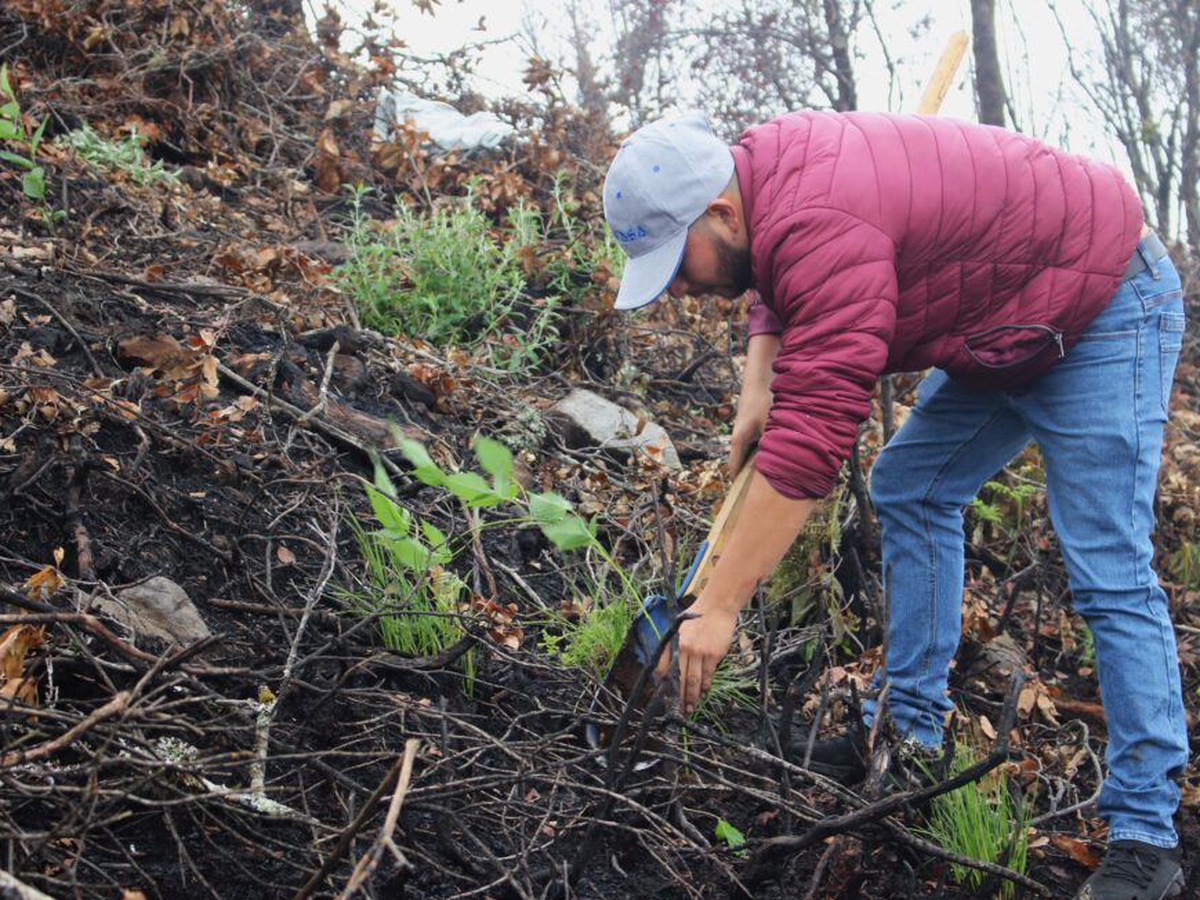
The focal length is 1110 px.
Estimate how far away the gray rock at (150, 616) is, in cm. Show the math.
Edges: (91, 601), (210, 635)
True size ~ 29.1 cm
Size in pixels = sqrt((210 - 91)**2 + (635 - 601)**2) = 124 px
Depth = focal length * true size / size in pixels = 1110 * 29.1 / 124 = 260.5 cm
